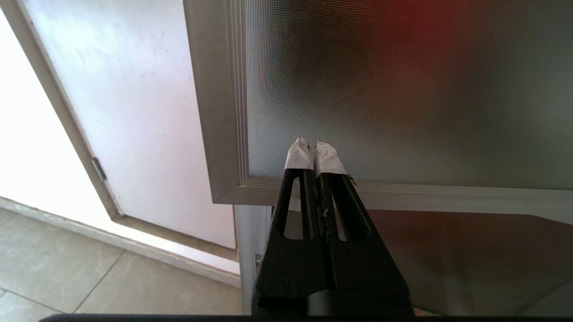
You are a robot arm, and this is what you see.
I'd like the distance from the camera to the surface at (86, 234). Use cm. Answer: approx. 127.3 centimeters
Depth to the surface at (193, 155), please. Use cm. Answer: approx. 81.7 centimeters
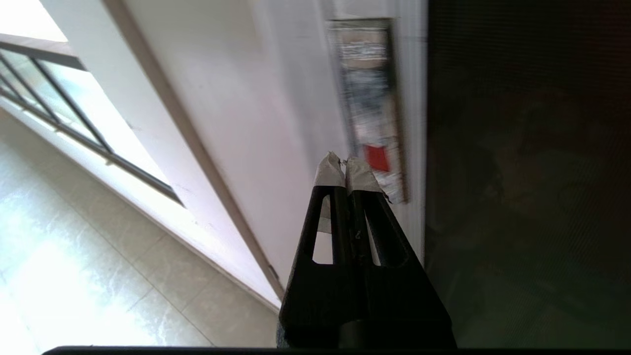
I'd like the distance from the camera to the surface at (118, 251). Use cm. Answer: approx. 218.8 centimeters
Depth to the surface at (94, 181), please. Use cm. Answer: approx. 291.0 centimeters
